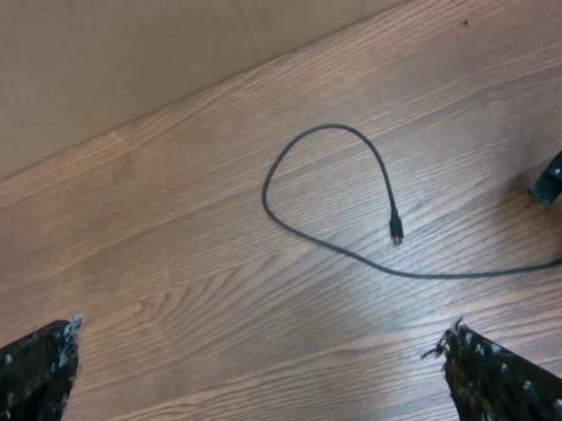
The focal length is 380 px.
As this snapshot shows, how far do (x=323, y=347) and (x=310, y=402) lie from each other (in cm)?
6.0

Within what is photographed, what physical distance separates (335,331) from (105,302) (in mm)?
297

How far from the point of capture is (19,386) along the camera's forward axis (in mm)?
72

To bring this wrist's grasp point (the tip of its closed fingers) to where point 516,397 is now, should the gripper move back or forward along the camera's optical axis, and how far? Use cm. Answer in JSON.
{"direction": "back", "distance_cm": 2.4}

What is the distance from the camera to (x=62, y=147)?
55.4cm

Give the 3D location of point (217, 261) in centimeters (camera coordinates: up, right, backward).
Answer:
(-6.3, -8.0, -47.2)

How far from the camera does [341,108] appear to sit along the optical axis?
487mm

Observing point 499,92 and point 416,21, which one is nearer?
point 499,92

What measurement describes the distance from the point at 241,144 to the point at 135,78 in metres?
0.158

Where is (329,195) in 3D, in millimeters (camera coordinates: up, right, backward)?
(18, 58, -464)

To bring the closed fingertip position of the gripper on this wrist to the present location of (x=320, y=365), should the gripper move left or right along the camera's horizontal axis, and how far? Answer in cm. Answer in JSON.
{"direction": "right", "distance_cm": 4.7}

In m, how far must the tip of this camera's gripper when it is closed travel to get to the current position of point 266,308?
0.361

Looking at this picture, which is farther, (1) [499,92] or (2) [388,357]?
(1) [499,92]

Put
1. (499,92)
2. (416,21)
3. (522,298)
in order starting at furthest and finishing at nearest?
(416,21) > (499,92) > (522,298)

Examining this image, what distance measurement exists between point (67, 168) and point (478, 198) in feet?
1.813

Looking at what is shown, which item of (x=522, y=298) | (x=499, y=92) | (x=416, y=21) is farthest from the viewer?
(x=416, y=21)

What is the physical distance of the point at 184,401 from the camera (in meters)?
0.440

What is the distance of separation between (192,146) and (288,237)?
18.6 centimetres

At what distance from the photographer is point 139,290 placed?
48.4cm

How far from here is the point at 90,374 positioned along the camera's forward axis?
1.542ft

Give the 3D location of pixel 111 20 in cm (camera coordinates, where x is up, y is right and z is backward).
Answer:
(20.0, -17.8, -39.2)

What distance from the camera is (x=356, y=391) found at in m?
0.408

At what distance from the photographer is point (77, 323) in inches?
19.28

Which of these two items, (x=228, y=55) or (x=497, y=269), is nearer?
(x=497, y=269)

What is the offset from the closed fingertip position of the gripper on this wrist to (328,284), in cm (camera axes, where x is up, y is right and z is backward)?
(-5.2, 5.8, -34.5)

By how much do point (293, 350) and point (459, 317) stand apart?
182mm

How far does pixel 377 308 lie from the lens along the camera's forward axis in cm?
42.4
